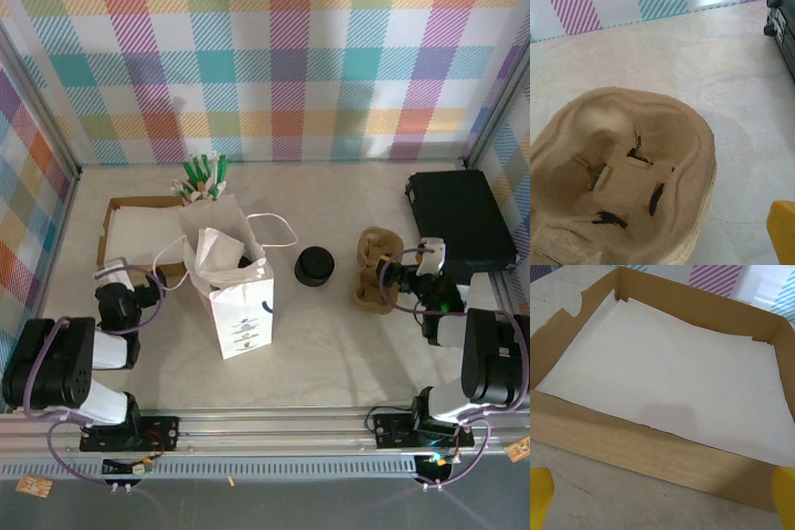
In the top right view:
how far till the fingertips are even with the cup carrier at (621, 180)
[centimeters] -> 6.5 cm from the fingertips.
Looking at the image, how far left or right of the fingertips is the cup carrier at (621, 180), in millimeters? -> 17 mm to the left, approximately.
